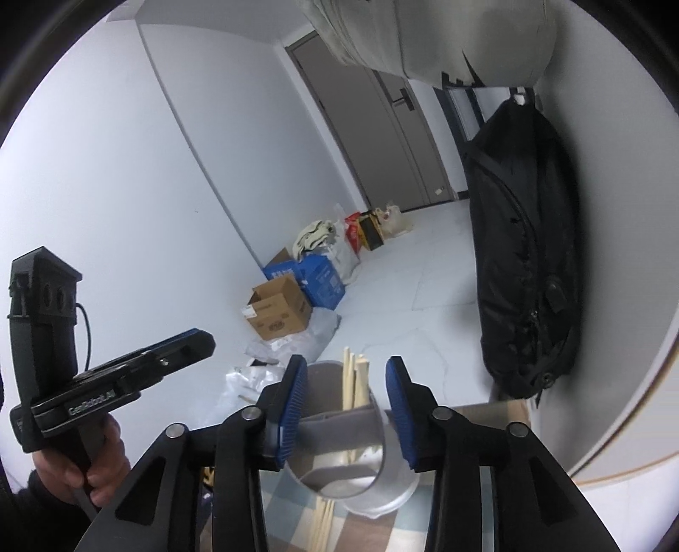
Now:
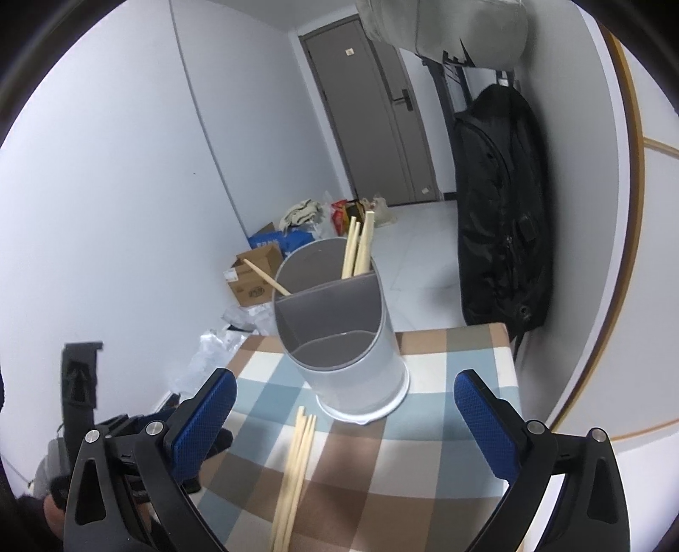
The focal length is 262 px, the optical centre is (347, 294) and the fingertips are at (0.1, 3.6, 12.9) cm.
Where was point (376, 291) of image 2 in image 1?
[375, 424]
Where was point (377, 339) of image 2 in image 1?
[379, 474]
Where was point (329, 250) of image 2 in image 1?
[326, 372]
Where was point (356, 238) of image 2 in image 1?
[352, 370]
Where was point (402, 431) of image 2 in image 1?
[410, 524]
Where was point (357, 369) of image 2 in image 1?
[361, 496]
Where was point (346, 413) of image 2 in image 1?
[358, 511]
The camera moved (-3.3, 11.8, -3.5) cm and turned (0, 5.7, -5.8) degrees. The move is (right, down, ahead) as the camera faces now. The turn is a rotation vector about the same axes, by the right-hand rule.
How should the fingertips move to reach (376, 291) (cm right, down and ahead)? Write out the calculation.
Same point in image 1: (375, 424)
Lens distortion: too large to triangulate
Depth by eye ≈ 24.8 cm
Right of the camera = (x - centre x) · depth / focal length = (376 - 347) · 24.8 / 262 = 2.7 cm
Down from the camera = (y - centre y) · depth / focal length = (291 - 294) · 24.8 / 262 = -0.3 cm
Offset = (right, down, depth) - fingertips = (2.7, -0.3, 24.8) - (0.1, 3.6, 12.9) = (2.6, -3.9, 11.9) cm
Between the fingers? no
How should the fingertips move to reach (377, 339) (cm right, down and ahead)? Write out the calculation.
Same point in image 1: (379, 474)
Lens distortion: too large to triangulate
Depth by eye ≈ 21.7 cm
Right of the camera = (x - centre x) · depth / focal length = (377 - 347) · 21.7 / 262 = 2.5 cm
Down from the camera = (y - centre y) · depth / focal length = (339 - 294) · 21.7 / 262 = 3.7 cm
Offset = (right, down, depth) - fingertips = (2.5, 3.7, 21.7) - (0.1, 3.6, 12.9) = (2.4, 0.1, 8.8) cm
Between the fingers? no
